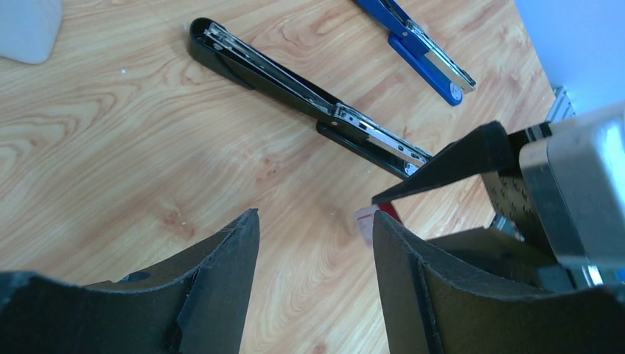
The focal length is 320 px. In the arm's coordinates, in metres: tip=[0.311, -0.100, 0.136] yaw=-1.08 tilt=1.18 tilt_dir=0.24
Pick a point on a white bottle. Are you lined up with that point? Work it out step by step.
White bottle: pixel (31, 18)
Where the gripper would land, going straight down: (231, 230)
Error right in the image: about -0.139 m
Error up in the image: about 0.121 m
Image right, in the arm's axes = (cos(yaw), sin(yaw)) = (cos(-1.08), sin(-1.08)) = (0.471, -0.882)
Image up, in the arm's axes = (-sin(yaw), cos(yaw)) = (0.882, 0.471)
Move = error right * image right + error up * image up = -0.139 * (0.471, -0.882) + 0.121 * (0.882, 0.471) = (0.041, 0.180) m
New position = tip + move = (0.311, -0.100) + (0.041, 0.180) = (0.352, 0.080) m
Distance to move = sqrt(0.041^2 + 0.180^2) = 0.185 m
Lined up (within 0.02 m)? 0.185 >= 0.02, so no
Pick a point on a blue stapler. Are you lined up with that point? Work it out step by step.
Blue stapler: pixel (449, 80)
Where the gripper would land, going straight down: (231, 230)
Error right in the image: about 0.302 m
Error up in the image: about 0.226 m
Image right, in the arm's axes = (cos(yaw), sin(yaw)) = (cos(-1.08), sin(-1.08)) = (0.471, -0.882)
Image up, in the arm's axes = (-sin(yaw), cos(yaw)) = (0.882, 0.471)
Move = error right * image right + error up * image up = 0.302 * (0.471, -0.882) + 0.226 * (0.882, 0.471) = (0.342, -0.160) m
New position = tip + move = (0.311, -0.100) + (0.342, -0.160) = (0.653, -0.260) m
Distance to move = sqrt(0.342^2 + (-0.160)^2) = 0.378 m
Lined up (within 0.02 m)? 0.378 >= 0.02, so no
